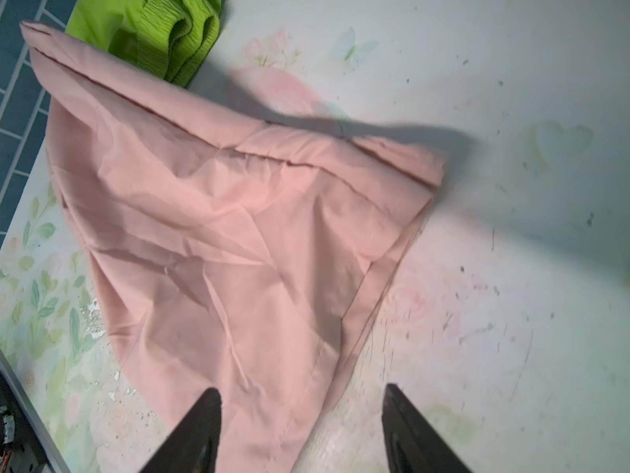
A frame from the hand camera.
i need the depth for pixel x=441, y=222 229 millimetres.
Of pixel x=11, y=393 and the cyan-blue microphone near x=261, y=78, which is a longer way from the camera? I can't see the cyan-blue microphone here.
What is the distance between the camera and the pink shorts near x=219, y=225? 286 millimetres.
